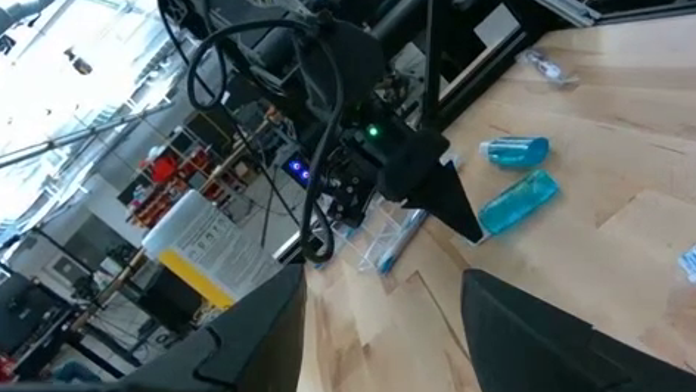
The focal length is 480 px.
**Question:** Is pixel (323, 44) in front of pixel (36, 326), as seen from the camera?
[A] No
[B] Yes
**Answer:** B

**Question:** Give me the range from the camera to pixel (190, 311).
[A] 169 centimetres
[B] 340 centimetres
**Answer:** B

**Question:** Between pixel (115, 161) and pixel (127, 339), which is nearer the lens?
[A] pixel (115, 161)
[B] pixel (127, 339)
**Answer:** B

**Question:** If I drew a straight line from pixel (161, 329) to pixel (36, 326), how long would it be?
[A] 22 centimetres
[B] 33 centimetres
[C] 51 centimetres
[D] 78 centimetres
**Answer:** D

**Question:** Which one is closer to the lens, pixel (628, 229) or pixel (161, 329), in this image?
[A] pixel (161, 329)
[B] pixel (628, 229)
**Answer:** B

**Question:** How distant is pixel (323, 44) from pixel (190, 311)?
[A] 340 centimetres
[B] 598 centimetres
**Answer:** A

